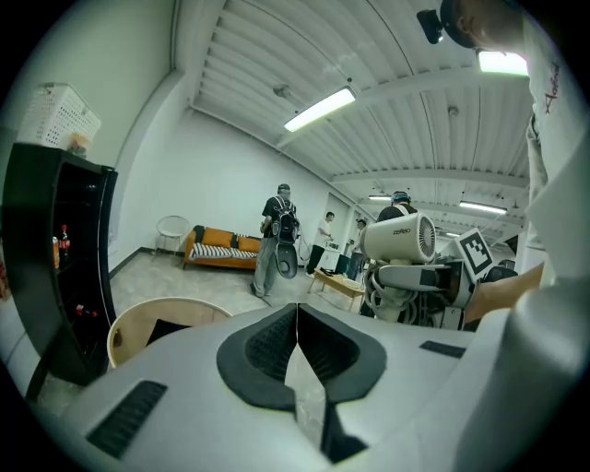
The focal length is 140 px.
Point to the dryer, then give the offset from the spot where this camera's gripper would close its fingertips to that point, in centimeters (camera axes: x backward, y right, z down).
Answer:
(398, 239), offset (-5.7, 13.4, -4.6)

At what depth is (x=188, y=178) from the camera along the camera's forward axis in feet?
6.795

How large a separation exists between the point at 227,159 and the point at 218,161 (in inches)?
7.70

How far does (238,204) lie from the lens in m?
2.714

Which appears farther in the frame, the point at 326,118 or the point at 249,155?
the point at 249,155

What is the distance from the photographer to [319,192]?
13.104 ft

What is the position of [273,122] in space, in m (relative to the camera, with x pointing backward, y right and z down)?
(-2.273, -0.444, -2.193)

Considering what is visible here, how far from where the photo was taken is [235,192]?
2.647 m

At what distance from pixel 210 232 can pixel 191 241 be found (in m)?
0.520

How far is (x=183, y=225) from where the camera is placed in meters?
2.093

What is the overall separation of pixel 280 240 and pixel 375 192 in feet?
12.538

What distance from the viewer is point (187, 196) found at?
2.120 m

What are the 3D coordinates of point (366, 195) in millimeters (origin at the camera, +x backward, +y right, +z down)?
(-4525, 2488, -1350)

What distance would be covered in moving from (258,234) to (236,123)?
7.918ft

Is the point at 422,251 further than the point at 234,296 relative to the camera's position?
No

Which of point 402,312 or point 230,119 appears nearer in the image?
point 402,312

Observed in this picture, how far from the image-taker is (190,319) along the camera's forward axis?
60.5 centimetres

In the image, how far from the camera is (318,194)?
3985 mm
